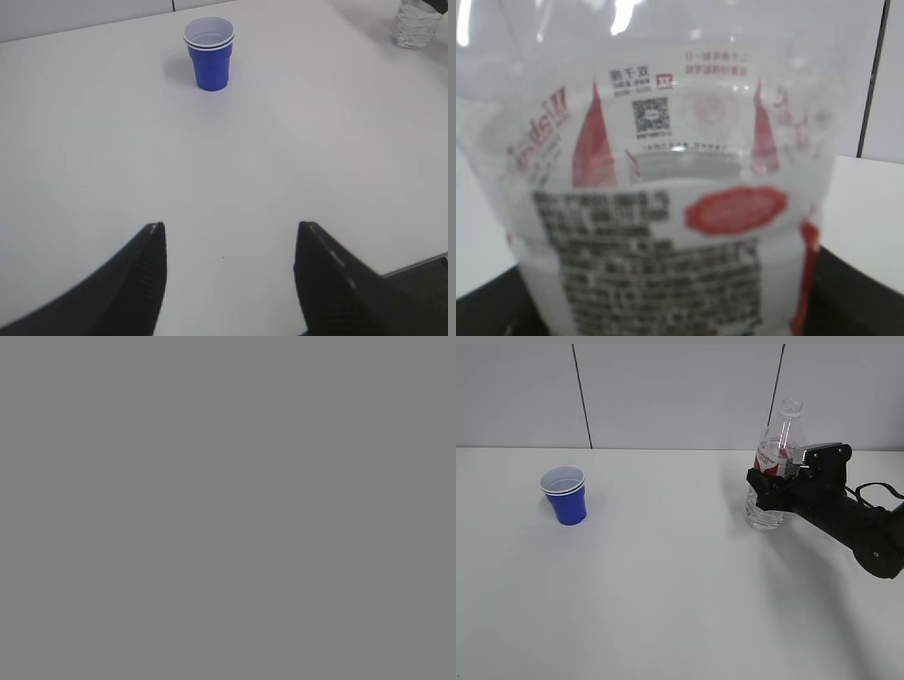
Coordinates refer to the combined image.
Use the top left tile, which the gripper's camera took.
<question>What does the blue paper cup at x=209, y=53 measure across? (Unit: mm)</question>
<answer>59 millimetres.</answer>
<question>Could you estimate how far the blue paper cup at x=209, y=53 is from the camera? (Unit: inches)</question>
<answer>18.4 inches.</answer>
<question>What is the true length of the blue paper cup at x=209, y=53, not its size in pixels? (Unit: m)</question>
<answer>0.106 metres.</answer>
